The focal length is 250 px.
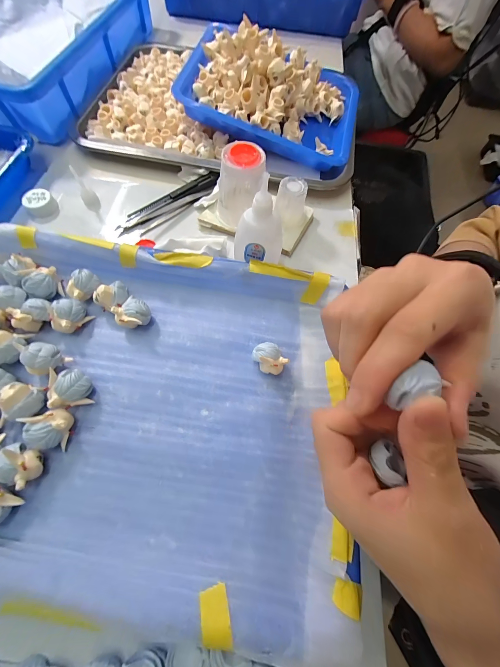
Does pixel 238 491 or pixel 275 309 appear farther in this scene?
pixel 275 309

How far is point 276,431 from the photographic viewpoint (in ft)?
0.66

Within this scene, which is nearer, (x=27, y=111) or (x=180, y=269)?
(x=180, y=269)

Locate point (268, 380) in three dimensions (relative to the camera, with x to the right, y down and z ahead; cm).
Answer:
(1.6, 4.1, 21.7)

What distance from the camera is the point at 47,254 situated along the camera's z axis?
0.24m

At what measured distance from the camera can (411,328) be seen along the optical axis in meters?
0.11

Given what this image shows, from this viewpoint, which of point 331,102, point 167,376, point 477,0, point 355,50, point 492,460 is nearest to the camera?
point 492,460

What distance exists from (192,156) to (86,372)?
27.2 cm

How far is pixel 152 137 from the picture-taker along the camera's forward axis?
31.2cm

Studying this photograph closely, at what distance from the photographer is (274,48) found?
30.6cm

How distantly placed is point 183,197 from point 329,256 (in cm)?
17.8

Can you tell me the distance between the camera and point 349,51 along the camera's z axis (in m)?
0.77

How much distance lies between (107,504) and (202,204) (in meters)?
0.29

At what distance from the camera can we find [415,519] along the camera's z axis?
0.10 m

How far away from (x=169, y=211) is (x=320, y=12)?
0.50m

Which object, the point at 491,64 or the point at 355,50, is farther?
the point at 491,64

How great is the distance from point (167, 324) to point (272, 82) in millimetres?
310

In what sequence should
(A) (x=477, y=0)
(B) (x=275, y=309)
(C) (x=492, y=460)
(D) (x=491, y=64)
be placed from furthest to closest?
(D) (x=491, y=64) → (A) (x=477, y=0) → (B) (x=275, y=309) → (C) (x=492, y=460)

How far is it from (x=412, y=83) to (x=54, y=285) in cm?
103.6

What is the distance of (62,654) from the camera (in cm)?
15.3

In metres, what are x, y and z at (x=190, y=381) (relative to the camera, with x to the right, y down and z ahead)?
(-0.050, 0.040, 0.212)

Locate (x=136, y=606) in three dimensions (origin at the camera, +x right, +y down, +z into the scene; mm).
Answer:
(-64, 154, 143)

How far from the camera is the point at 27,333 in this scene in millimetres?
215
